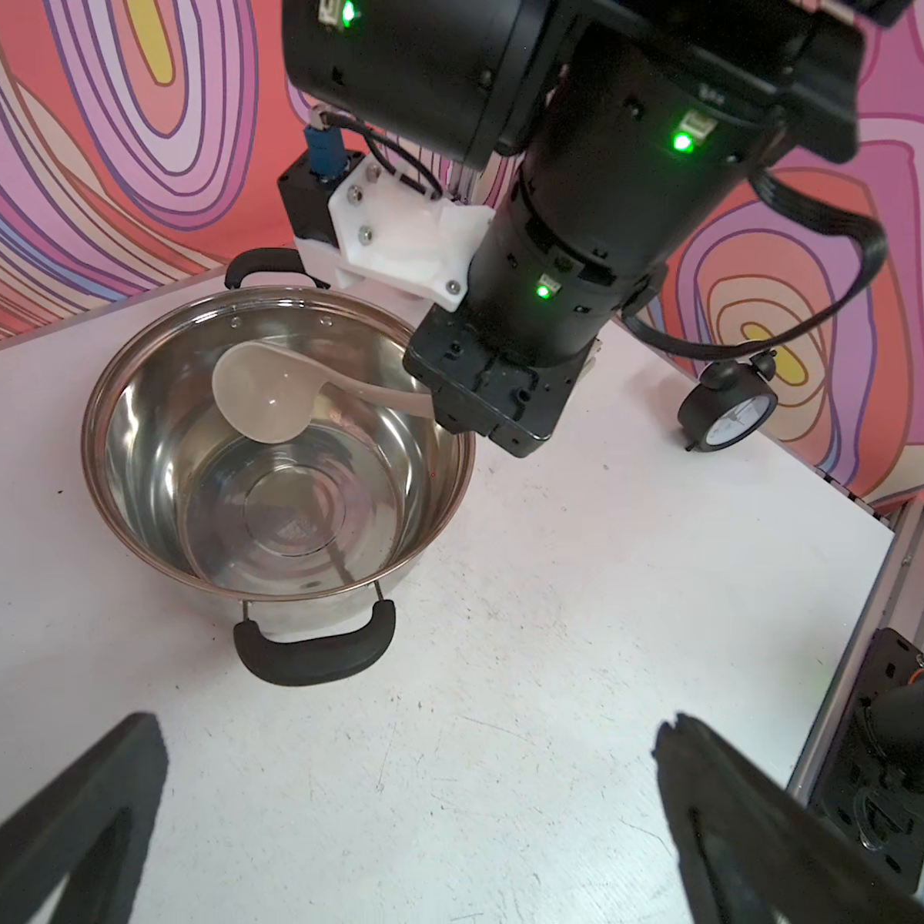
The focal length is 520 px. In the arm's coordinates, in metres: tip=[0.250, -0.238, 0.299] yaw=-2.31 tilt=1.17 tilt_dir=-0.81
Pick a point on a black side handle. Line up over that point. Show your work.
Black side handle: pixel (309, 662)
Going straight down, the gripper lands at: (334, 864)
Error right in the picture ~ -0.025 m
Error up in the picture ~ 0.069 m
Picture right, in the arm's axes = (cos(yaw), sin(yaw)) = (cos(-2.31), sin(-2.31)) = (-0.674, -0.739)
Picture up, in the arm's axes = (-sin(yaw), cos(yaw)) = (0.739, -0.674)
Move = error right * picture right + error up * picture up = -0.025 * (-0.674, -0.739) + 0.069 * (0.739, -0.674) = (0.068, -0.028) m
Goal = tip + move = (0.250, -0.238) + (0.068, -0.028) = (0.318, -0.266) m
Length of the move = sqrt(0.068**2 + (-0.028)**2) = 0.074 m
Lined up before the move (within 0.02 m)? 0.074 >= 0.02, so no
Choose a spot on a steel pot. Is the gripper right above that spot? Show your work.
Steel pot: pixel (294, 527)
Going straight down, the gripper lands at: (334, 864)
Error right in the picture ~ -0.053 m
Error up in the picture ~ 0.214 m
Picture right, in the arm's axes = (cos(yaw), sin(yaw)) = (cos(-2.31), sin(-2.31)) = (-0.674, -0.739)
Picture up, in the arm's axes = (-sin(yaw), cos(yaw)) = (0.739, -0.674)
Move = error right * picture right + error up * picture up = -0.053 * (-0.674, -0.739) + 0.214 * (0.739, -0.674) = (0.194, -0.105) m
Goal = tip + move = (0.250, -0.238) + (0.194, -0.105) = (0.444, -0.343) m
Length of the move = sqrt(0.194**2 + (-0.105)**2) = 0.221 m
Lined up (within 0.02 m)? 0.221 >= 0.02, so no
